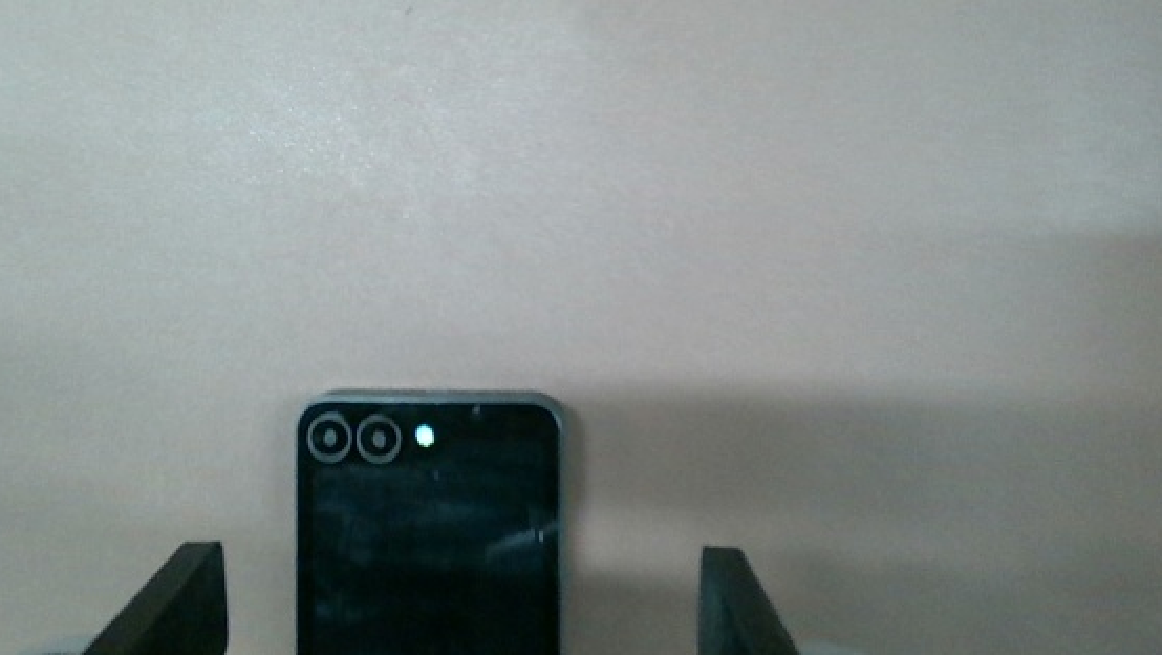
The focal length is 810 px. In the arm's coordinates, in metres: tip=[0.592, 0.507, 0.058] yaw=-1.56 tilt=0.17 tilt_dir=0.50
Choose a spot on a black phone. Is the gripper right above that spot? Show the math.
Black phone: pixel (428, 555)
Spot straight below the gripper: (496, 504)
Offset right in the image ~ -0.018 m
Offset up in the image ~ -0.014 m
Image right, in the arm's axes = (cos(yaw), sin(yaw)) = (cos(-1.56), sin(-1.56)) = (0.011, -1.000)
Image up, in the arm's axes = (-sin(yaw), cos(yaw)) = (1.000, 0.011)
Move = offset right * image right + offset up * image up = -0.018 * (0.011, -1.000) + (-0.014) * (1.000, 0.011) = (-0.014, 0.018) m
Target = tip + move = (0.592, 0.507) + (-0.014, 0.018) = (0.578, 0.525) m
Distance to move = sqrt((-0.014)**2 + 0.018**2) = 0.023 m
Lined up (within 0.02 m)? 0.023 >= 0.02, so no
